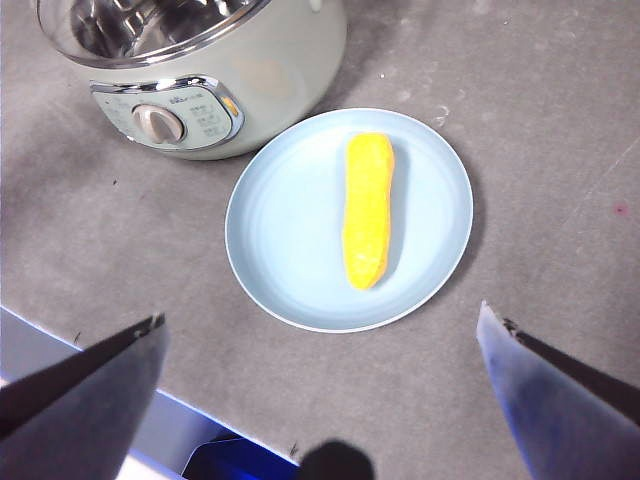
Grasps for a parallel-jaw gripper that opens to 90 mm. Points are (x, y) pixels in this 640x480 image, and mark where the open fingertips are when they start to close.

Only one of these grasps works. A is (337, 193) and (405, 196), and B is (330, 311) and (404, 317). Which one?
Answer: A

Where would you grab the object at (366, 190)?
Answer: [[337, 218], [406, 217]]

